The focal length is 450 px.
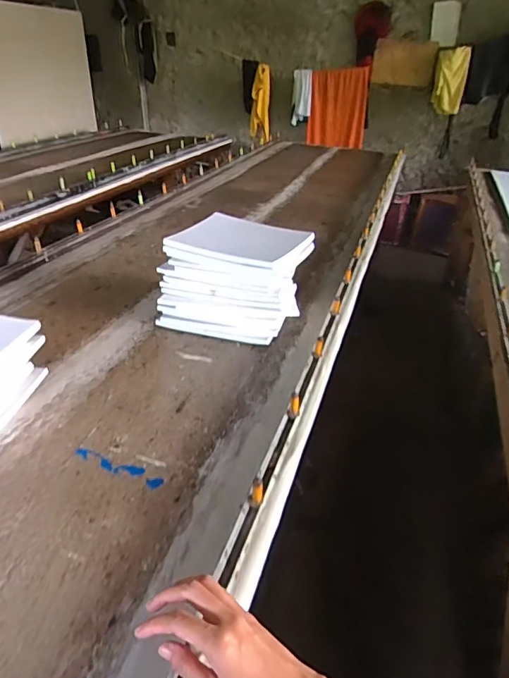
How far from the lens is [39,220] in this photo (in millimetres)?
1808

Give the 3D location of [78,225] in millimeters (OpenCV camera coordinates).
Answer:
(-571, -367, 1463)

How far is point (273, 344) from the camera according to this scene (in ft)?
3.256

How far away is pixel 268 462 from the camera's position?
678 mm

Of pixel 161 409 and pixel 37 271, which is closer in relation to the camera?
pixel 161 409

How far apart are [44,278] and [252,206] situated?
0.985 metres

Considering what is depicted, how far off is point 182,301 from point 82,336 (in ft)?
0.777

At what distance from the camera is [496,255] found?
5.099ft

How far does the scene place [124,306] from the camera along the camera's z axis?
1141 millimetres

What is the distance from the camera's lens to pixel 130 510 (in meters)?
0.635

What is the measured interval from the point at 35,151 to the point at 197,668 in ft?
8.950

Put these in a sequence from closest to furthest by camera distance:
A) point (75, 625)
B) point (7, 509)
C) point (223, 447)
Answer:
1. point (75, 625)
2. point (7, 509)
3. point (223, 447)

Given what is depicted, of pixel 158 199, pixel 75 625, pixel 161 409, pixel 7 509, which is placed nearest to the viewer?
pixel 75 625

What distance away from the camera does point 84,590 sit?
1.776 ft

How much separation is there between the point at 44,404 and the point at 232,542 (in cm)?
45.5

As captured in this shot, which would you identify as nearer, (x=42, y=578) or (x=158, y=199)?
(x=42, y=578)

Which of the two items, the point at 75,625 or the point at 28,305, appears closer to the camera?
the point at 75,625

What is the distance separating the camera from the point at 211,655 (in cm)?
34.5

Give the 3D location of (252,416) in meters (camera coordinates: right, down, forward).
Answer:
(-0.003, 0.138, 0.806)

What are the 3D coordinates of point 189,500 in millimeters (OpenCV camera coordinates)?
(-94, 236, 657)

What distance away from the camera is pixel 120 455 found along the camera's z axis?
72.2 centimetres

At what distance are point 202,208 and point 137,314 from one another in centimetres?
92.1

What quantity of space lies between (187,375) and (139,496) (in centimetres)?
29.5
